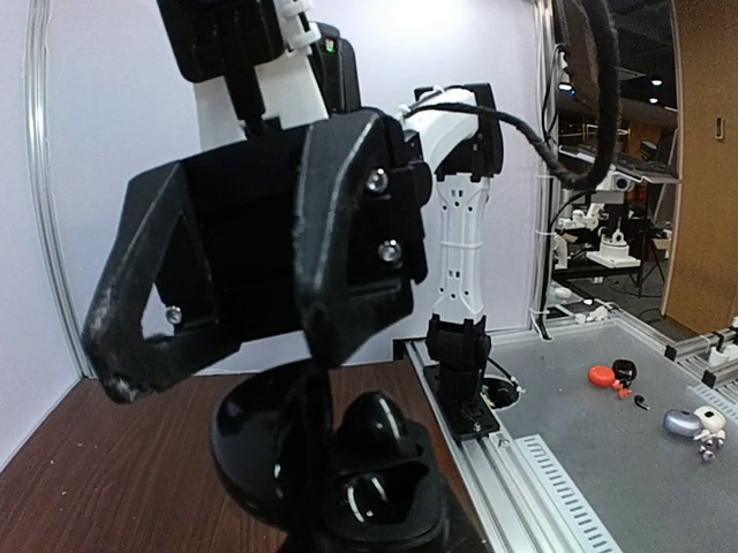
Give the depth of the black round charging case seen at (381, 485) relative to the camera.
~2.7 inches
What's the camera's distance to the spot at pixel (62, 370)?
~24.5 inches
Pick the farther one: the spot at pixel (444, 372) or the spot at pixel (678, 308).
the spot at pixel (678, 308)
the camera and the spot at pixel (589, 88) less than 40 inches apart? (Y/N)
Y
